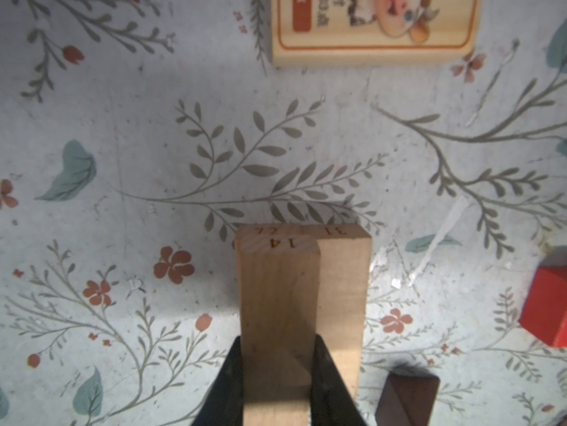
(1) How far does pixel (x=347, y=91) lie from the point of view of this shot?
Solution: about 8.6 centimeters
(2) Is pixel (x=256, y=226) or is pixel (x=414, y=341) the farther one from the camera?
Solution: pixel (x=414, y=341)
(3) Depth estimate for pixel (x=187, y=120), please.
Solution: about 8.5 centimeters
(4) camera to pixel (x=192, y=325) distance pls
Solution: about 10.9 centimeters
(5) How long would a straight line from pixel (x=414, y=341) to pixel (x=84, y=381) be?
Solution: about 16.3 centimeters
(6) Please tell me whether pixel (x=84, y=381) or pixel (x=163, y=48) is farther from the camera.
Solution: pixel (x=84, y=381)
